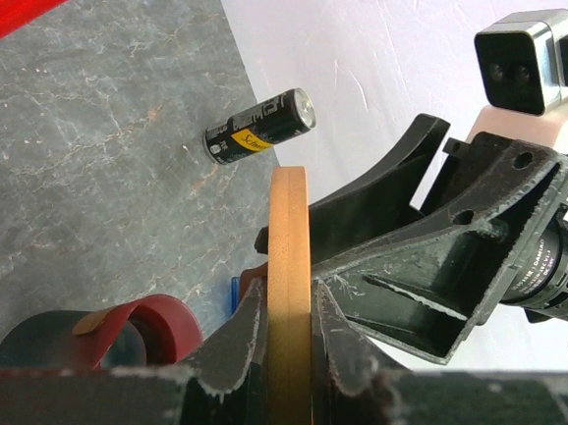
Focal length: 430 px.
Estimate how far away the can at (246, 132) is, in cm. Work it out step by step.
True size: about 15.5 cm
Edge pixels: (205, 150), (312, 105)
Size in the image = sqrt((312 - 205)^2 + (150 - 105)^2) = 116 px
Depth = focal length * true size / size in the image = 430 * 15.5 / 116 = 57.5 cm
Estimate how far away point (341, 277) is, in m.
0.17
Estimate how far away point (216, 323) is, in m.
0.51
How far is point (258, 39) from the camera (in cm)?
76.3
